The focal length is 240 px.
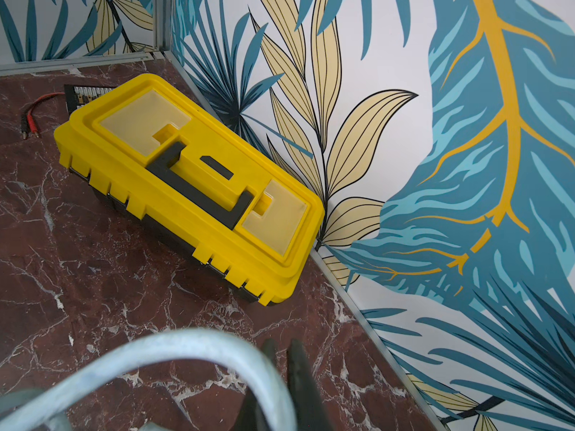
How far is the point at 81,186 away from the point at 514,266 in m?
0.685

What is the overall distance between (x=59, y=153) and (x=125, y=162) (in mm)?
259

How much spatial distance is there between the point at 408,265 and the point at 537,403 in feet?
0.853

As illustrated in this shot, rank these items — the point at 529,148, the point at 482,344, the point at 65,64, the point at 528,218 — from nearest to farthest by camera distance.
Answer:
1. the point at 529,148
2. the point at 528,218
3. the point at 482,344
4. the point at 65,64

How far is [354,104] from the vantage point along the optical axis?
1.283 ft

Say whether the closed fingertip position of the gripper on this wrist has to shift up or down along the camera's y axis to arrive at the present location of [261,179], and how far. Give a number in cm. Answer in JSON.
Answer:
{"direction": "up", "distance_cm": 10.1}

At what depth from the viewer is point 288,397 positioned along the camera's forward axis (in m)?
0.068

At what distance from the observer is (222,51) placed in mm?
530

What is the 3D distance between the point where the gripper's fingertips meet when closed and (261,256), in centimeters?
21.4

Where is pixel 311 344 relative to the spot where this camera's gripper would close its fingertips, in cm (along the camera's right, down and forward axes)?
(4.9, 18.5, 38.1)

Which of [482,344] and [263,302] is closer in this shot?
[263,302]

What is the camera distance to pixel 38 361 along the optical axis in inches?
12.17

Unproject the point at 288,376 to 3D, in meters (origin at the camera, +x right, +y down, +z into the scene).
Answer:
(0.000, 0.048, 0.078)

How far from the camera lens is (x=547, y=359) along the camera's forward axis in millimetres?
362

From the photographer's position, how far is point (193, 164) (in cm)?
32.3

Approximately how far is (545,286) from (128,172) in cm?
54.6

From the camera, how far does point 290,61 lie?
433mm

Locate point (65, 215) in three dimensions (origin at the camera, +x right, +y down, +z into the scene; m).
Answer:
(-0.366, 0.000, 0.385)

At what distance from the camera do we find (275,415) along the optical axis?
6.3 cm

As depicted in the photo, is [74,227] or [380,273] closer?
[74,227]

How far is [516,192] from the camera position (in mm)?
306

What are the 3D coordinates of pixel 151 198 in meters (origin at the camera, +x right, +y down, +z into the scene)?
(-0.171, -0.021, 0.297)

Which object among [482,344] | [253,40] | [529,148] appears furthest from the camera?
[253,40]

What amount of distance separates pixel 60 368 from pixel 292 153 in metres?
0.491

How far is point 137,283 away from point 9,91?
0.413 metres

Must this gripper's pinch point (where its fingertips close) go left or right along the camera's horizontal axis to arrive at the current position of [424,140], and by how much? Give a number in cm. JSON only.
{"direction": "right", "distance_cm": 19.6}

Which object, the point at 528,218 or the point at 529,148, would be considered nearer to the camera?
the point at 529,148
